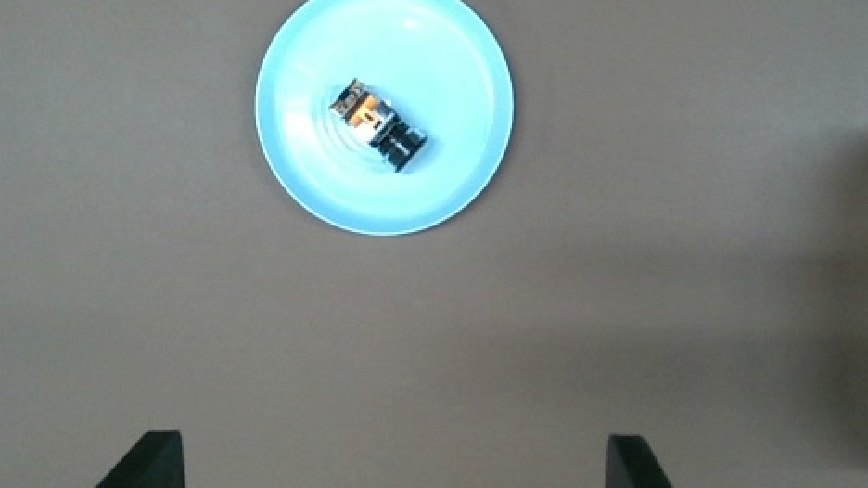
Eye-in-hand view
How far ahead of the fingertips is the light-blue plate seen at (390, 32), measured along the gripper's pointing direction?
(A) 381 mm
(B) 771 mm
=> A
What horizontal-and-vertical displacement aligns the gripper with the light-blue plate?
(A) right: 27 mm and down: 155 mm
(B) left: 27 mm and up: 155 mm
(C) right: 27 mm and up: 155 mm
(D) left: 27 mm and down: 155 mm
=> B
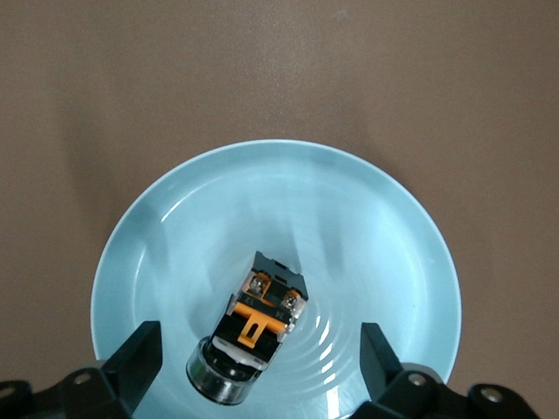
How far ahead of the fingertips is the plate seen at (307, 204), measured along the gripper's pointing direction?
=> 20 mm
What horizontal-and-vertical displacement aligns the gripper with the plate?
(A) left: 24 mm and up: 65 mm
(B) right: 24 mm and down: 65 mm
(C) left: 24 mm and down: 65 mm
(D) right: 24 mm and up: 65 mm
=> D
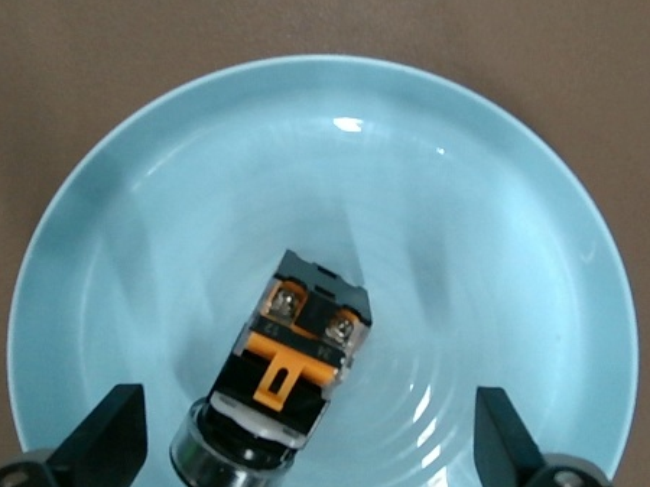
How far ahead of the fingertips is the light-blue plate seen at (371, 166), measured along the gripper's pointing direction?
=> 17 mm
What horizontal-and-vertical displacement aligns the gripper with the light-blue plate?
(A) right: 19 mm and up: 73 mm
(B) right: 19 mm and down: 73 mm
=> A
